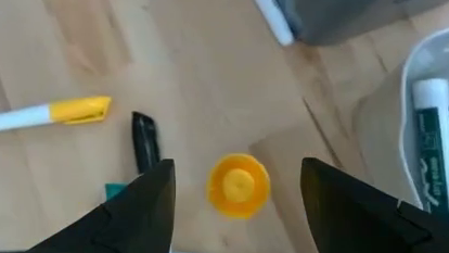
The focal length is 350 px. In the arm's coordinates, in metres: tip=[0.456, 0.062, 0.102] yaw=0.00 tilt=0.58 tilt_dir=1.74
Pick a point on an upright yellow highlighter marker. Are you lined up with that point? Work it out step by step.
Upright yellow highlighter marker: pixel (238, 186)
Going straight down, the gripper lands at: (246, 178)
Error right in the image ≈ -0.002 m
Error up in the image ≈ -0.002 m
Image right, in the arm's axes = (cos(yaw), sin(yaw)) = (cos(0.00), sin(0.00)) = (1.000, 0.000)
Image up, in the arm's axes = (-sin(yaw), cos(yaw)) = (0.000, 1.000)
Move = error right · image right + error up · image up = -0.002 · (1.000, 0.000) + (-0.002) · (0.000, 1.000) = (-0.002, -0.002) m
Goal = tip + move = (0.456, 0.062) + (-0.002, -0.002) = (0.454, 0.060) m
Distance to move = √((-0.002)² + (-0.002)²) = 0.003 m
Lined up (within 0.02 m)? 0.003 < 0.02, so yes
